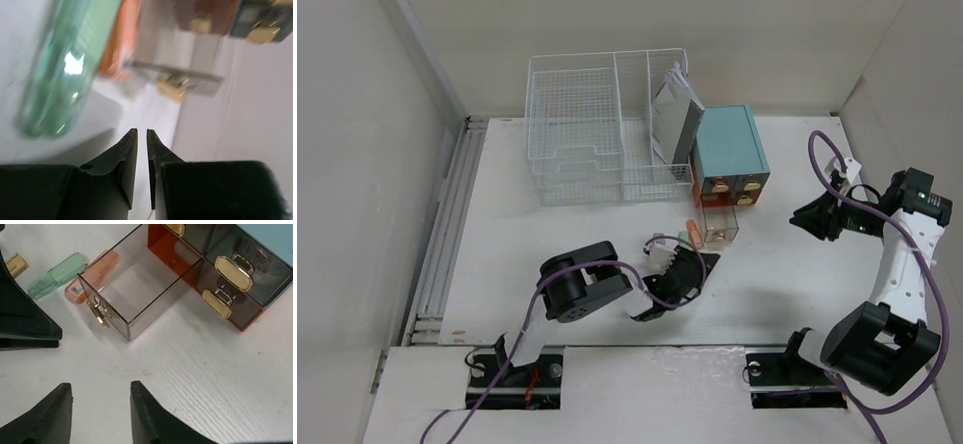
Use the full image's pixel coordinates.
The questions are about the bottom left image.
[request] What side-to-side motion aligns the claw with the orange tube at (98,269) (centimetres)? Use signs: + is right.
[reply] -1.1
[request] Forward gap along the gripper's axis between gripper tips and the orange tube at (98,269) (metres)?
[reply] 0.258
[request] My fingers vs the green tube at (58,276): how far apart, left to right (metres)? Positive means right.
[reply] -0.063
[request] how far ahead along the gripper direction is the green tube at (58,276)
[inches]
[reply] 10.0
